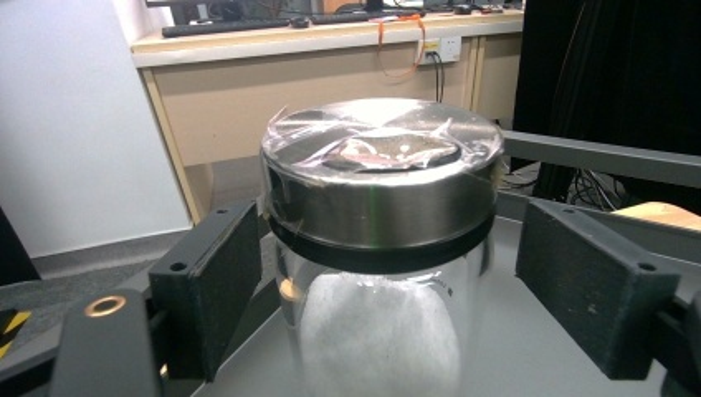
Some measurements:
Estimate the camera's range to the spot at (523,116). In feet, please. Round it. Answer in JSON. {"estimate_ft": 5}
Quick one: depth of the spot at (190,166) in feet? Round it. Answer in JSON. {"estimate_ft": 4}
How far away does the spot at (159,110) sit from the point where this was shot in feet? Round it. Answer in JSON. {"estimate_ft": 3}
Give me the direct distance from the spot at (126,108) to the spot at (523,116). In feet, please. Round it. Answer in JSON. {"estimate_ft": 5}
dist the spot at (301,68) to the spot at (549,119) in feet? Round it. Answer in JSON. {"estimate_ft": 3}
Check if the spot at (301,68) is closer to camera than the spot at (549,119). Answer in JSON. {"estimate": true}
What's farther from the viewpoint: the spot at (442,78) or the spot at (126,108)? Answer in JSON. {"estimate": "spot at (442,78)"}
